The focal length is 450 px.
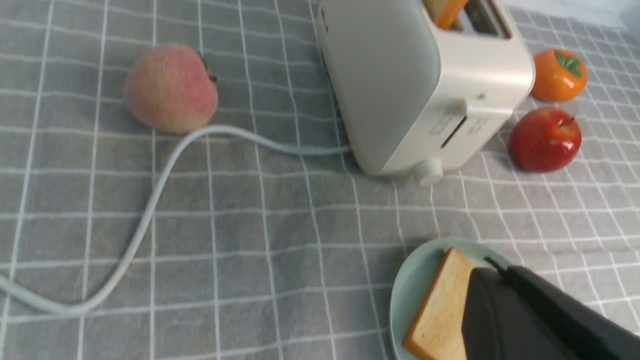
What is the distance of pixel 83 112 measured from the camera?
39.3cm

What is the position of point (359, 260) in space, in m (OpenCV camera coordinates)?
(0.034, 0.070, 0.422)

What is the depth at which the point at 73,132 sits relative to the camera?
0.382 m

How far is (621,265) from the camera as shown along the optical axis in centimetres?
55.0

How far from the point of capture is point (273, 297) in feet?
1.233

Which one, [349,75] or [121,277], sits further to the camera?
[349,75]

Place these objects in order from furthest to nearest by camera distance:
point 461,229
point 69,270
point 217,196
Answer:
point 461,229
point 217,196
point 69,270

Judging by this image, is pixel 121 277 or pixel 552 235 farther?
pixel 552 235

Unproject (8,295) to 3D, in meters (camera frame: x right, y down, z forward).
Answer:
(-0.215, 0.075, 0.309)

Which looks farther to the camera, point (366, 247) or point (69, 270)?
point (366, 247)

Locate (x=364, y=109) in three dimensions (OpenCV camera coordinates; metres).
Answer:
(0.041, -0.075, 0.442)

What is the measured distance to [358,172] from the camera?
46.7 centimetres

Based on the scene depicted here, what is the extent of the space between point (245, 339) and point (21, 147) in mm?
235

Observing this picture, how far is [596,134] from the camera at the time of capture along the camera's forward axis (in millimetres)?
678

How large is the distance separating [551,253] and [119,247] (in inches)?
17.77

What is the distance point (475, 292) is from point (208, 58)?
431 mm

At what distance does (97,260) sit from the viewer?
0.342m

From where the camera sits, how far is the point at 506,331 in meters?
0.089

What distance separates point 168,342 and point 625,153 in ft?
2.251

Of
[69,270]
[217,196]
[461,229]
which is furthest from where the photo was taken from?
[461,229]

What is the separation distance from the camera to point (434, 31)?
0.356 m

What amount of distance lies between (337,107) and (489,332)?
1.394 ft

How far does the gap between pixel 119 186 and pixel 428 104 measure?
0.861 feet
